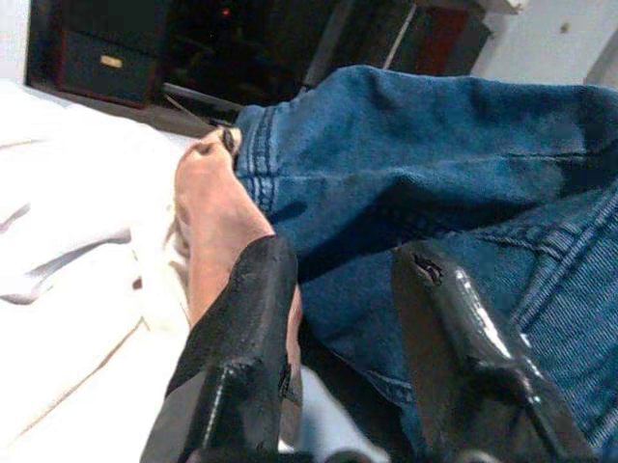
How far does the tan fabric at <208, 212> lie from the point of view of this shot? Approx. 16.0cm
which is deeper pixel <266, 396> or pixel <298, 239> Pixel <298, 239>
Is pixel <458, 355> farther from the camera than pixel <48, 333>? Return a boolean. False
the depth at pixel <587, 379>? Approx. 12.1cm
Which has the lower depth value, pixel <568, 118> or pixel <257, 301>? Pixel <257, 301>
